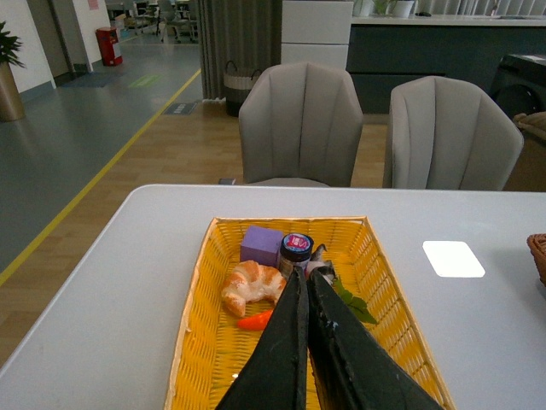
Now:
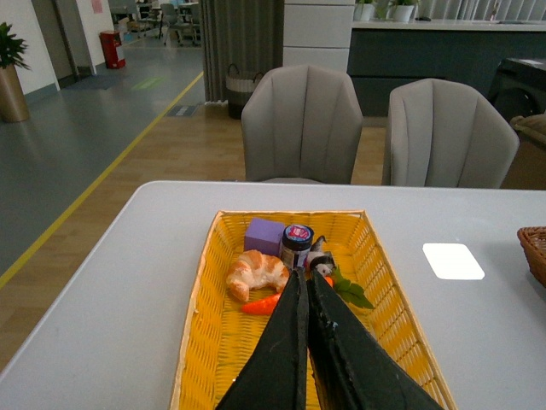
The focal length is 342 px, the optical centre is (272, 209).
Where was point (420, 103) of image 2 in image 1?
[422, 102]
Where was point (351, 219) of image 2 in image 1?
[352, 225]
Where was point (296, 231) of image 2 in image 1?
[295, 241]
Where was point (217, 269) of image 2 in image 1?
[211, 281]
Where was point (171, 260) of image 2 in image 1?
[164, 270]
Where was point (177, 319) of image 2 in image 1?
[169, 336]
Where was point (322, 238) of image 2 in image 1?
[322, 247]
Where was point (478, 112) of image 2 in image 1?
[481, 110]
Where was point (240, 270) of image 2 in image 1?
[235, 283]
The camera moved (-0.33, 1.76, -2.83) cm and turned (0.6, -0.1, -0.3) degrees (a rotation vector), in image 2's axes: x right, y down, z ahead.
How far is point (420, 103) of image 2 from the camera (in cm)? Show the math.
Match in image 1: (422, 102)
Lens distortion: small
With the camera's turn undone = (422, 102) rotated by (-0.6, 0.1, 0.3) degrees = (423, 107)
Shift in y = 107 − 103 = 4 px, too small to triangulate
Depth ≈ 107.4 cm
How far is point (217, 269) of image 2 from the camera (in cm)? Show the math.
Match in image 1: (211, 281)
Lens distortion: small
With the camera's turn undone = (211, 281) rotated by (-0.6, 0.1, 0.3) degrees = (211, 284)
Shift in y = 284 − 269 = 15 px
Pixels from centre = 284 − 209 = 75 px
Depth = (focal length × move down − pixels from centre × move ahead) / shift = (342 × 1.76 − 75 × (-2.83)) / 15 = (601.92 − (-212.25)) / 15 = 814.17 / 15 = 54.3 cm
